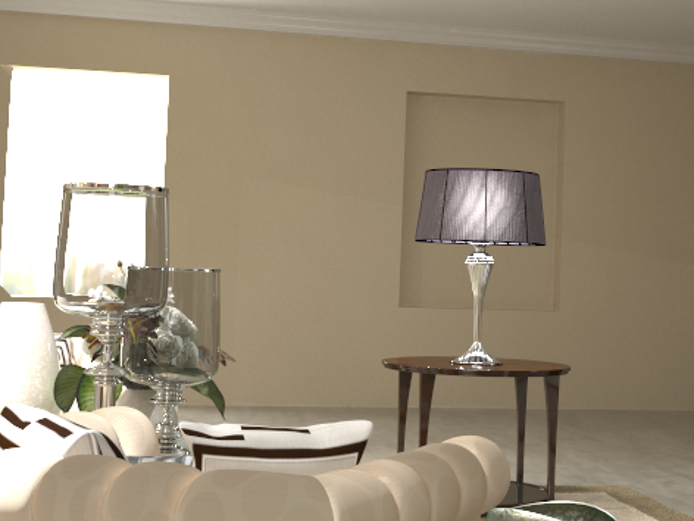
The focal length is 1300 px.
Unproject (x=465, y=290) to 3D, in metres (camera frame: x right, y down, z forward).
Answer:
(0.75, 0.19, 8.24)

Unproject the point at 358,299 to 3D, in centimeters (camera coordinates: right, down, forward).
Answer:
(7, 23, 799)

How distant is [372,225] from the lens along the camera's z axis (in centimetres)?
800

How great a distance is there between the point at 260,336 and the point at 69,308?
5.03 meters

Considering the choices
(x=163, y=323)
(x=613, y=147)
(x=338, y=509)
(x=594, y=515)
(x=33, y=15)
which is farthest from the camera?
(x=613, y=147)

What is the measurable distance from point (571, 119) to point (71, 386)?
5.05 meters

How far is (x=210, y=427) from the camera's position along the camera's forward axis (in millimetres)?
1920

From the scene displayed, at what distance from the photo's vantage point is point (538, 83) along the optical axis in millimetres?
8153

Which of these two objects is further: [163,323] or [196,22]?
[196,22]

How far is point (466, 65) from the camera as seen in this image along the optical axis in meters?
8.08

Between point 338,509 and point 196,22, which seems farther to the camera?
point 196,22

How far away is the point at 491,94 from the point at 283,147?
1.36m

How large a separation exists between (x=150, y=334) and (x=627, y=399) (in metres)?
5.64

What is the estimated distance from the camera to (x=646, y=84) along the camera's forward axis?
826 centimetres

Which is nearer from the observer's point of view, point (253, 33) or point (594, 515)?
point (594, 515)

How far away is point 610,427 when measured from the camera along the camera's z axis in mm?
7228

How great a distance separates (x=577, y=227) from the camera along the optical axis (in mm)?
8188

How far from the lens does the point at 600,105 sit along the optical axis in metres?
8.21

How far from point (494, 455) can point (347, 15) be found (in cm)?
601

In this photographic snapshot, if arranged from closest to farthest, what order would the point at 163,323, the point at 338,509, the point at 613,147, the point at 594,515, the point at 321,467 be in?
the point at 338,509 < the point at 321,467 < the point at 594,515 < the point at 163,323 < the point at 613,147

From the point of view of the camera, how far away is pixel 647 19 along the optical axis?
297 inches

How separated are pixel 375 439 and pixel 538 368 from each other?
6.98 feet

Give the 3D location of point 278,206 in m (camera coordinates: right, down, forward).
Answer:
(-0.41, -0.33, 7.92)
